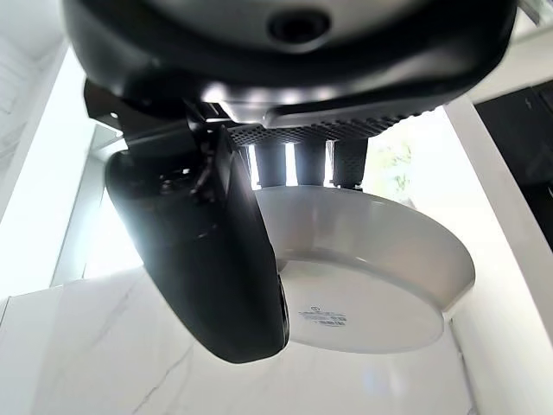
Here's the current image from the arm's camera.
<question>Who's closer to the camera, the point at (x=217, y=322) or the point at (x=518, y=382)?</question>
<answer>The point at (x=217, y=322).</answer>
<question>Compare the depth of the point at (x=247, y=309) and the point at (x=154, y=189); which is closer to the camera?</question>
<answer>The point at (x=154, y=189).</answer>
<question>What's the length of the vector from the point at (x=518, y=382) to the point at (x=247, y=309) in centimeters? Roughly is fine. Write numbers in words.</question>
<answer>Fifty-four centimetres.</answer>
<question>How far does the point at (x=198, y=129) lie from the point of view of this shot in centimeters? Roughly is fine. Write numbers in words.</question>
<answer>Six centimetres.</answer>
